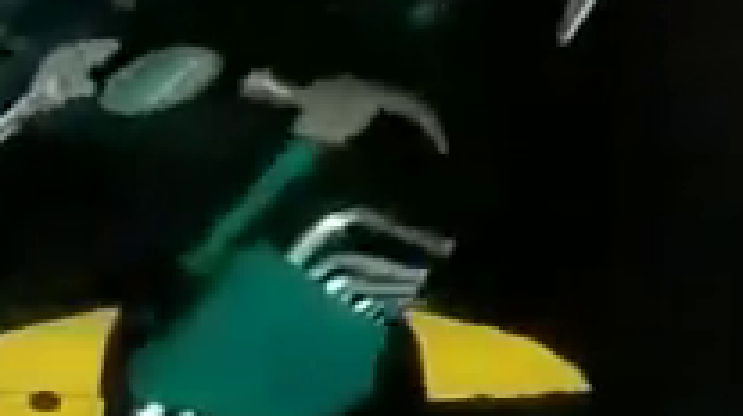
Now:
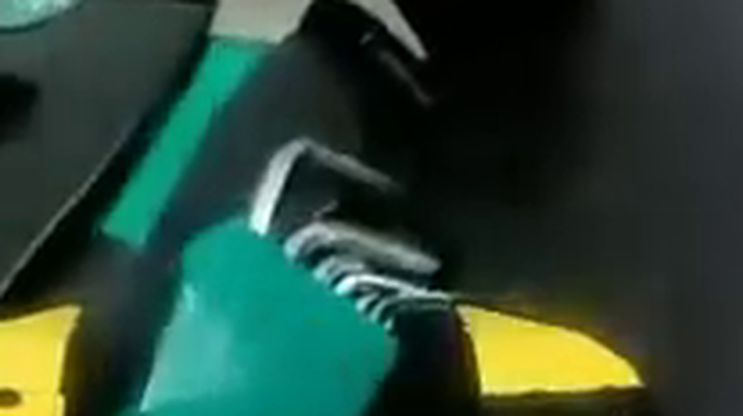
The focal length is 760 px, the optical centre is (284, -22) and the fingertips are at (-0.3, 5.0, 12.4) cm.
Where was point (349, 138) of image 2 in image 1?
[385, 215]
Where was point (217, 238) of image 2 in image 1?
[249, 255]
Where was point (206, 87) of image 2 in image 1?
[278, 171]
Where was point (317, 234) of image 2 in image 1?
[337, 260]
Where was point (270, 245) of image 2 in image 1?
[299, 269]
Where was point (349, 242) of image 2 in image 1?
[361, 265]
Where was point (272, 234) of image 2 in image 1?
[304, 263]
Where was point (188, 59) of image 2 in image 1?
[270, 151]
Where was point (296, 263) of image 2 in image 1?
[316, 281]
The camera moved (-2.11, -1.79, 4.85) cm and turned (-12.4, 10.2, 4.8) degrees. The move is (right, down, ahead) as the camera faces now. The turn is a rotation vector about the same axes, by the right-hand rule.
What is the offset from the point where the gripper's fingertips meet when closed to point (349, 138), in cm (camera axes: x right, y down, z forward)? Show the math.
Match in image 1: (385, 215)
Lens distortion: small
With the camera's turn undone = (385, 215) rotated by (12.4, -10.2, -4.8) degrees = (259, 39)
Shift in y = 39 - 138 = -99 px
Pixels from centre = 39 - (-22) = 61 px
Depth = (focal length × move down - pixels from centre × move ahead) / shift = (760 × (-1.79) - 61 × 4.85) / (-99) = (-1360.4 - 295.85) / (-99) = -1656.25 / (-99) = 16.7 cm
Right of the camera = (x - centre x) × depth / focal length = (349 - 284) × 16.7 / 760 = 1.4 cm
Down from the camera = (y - centre y) × depth / focal length = (138 - (-22)) × 16.7 / 760 = 3.5 cm
Offset = (right, down, depth) - fingertips = (1.4, 3.5, 16.7) - (-0.3, 5.0, 12.4) = (1.7, -1.5, 4.3) cm
Between the fingers? no
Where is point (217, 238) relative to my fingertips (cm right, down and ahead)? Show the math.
Match in image 1: (249, 255)
Lens distortion: small
With the camera's turn undone = (249, 255) rotated by (12.4, -10.2, -4.8) degrees = (132, 91)
Shift in y = 91 - 238 = -147 px
Pixels from centre = 91 - (-22) = 113 px
Depth = (focal length × move down - pixels from centre × move ahead) / shift = (760 × (-1.79) - 113 × 4.85) / (-147) = (-1360.4 - 548.05) / (-147) = -1908.45 / (-147) = 13.0 cm
Right of the camera ≈ -1.2 cm
Down from the camera ≈ 4.6 cm
Offset = (right, down, depth) - fingertips = (-1.2, 4.6, 13.0) - (-0.3, 5.0, 12.4) = (-0.9, -0.4, 0.6) cm
Between the fingers? maybe
